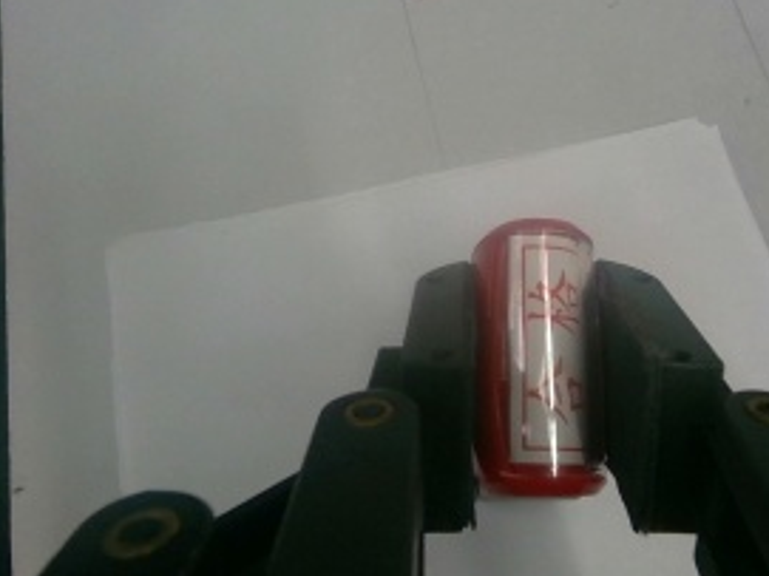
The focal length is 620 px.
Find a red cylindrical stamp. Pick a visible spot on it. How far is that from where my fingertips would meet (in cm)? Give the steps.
Where the fingertips would meet: pixel (527, 316), depth ≈ 11.2 cm
Red cylindrical stamp: pixel (532, 259), depth ≈ 10.2 cm
Ahead = object depth − fingertip depth = 10.2 − 11.2 = -1.0 cm
Right of the fingertips ≈ 0.0 cm
Down from the fingertips ≈ -1.0 cm
Straight-line distance = √(ahead² + right² + down²) = √((-1.0)² + 0.0² + (-1.0)²) = 1.4 cm
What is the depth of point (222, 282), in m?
0.14
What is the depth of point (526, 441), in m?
0.09
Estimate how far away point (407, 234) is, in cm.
14.6
